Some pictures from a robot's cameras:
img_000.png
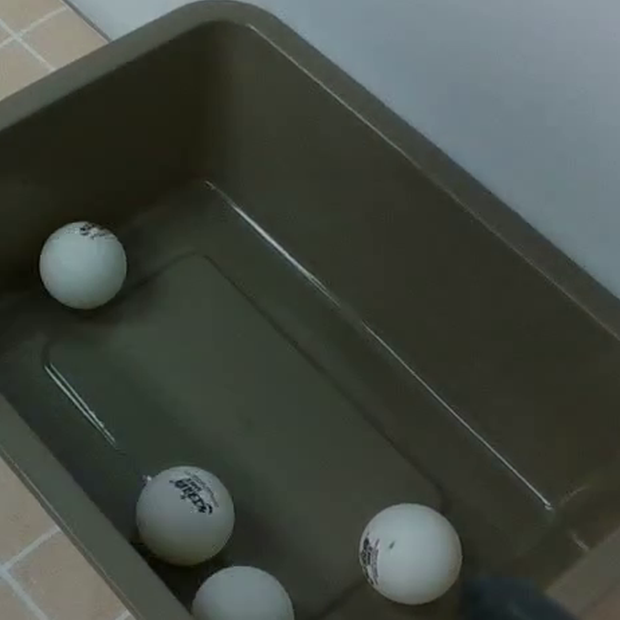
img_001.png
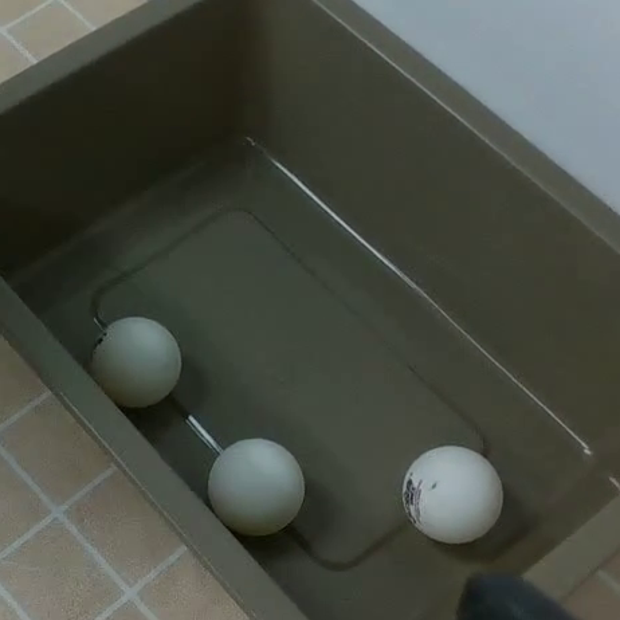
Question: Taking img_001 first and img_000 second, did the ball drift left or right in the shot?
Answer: right

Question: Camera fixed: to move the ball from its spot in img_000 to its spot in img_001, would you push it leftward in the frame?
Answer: yes

